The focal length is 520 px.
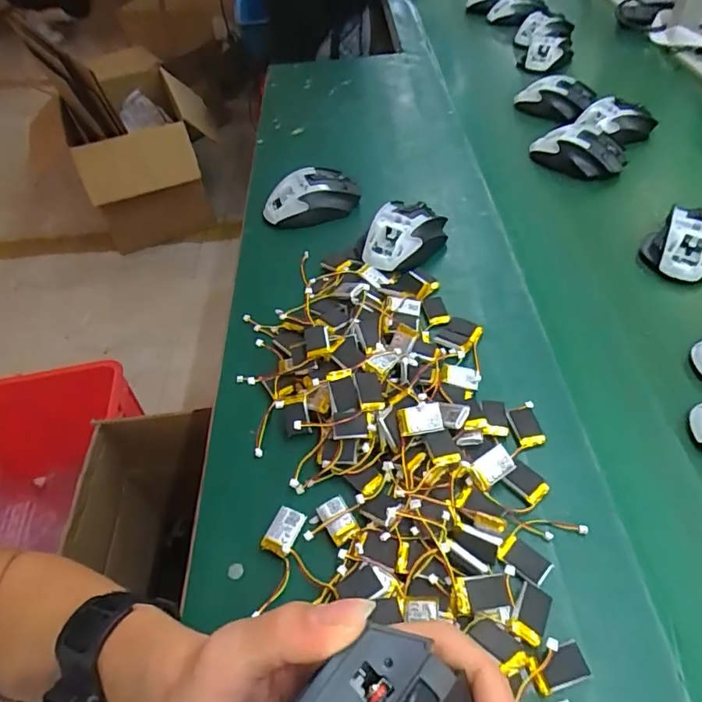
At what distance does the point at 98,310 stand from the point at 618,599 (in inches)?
70.04

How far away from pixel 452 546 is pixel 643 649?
0.398ft

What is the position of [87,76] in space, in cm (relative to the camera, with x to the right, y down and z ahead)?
(-81.1, -84.4, 161.5)

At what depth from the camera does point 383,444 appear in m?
0.398

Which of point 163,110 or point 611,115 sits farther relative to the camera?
point 163,110

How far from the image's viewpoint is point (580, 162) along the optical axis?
2.188 feet

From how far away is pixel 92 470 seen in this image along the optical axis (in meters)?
0.757

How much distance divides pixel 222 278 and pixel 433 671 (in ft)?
5.473

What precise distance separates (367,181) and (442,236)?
168mm

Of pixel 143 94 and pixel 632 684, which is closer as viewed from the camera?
pixel 632 684

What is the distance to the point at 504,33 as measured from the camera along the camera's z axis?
3.452 ft

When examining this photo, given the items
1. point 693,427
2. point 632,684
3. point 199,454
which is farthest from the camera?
point 199,454

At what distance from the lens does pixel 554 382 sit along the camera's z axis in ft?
1.475

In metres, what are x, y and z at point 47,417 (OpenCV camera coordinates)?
(-0.653, 0.143, 1.127)

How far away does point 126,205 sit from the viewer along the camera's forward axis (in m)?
1.945

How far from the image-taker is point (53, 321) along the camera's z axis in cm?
177.2

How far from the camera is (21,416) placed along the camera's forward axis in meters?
1.127

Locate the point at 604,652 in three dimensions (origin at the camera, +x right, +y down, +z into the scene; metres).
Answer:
(0.149, 0.177, 0.309)

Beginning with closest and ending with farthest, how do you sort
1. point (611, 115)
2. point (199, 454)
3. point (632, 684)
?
point (632, 684), point (611, 115), point (199, 454)

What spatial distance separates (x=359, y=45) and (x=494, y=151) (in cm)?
78.9

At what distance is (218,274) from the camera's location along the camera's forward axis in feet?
5.739

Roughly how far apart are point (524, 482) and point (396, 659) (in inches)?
8.96

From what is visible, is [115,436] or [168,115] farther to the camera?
[168,115]
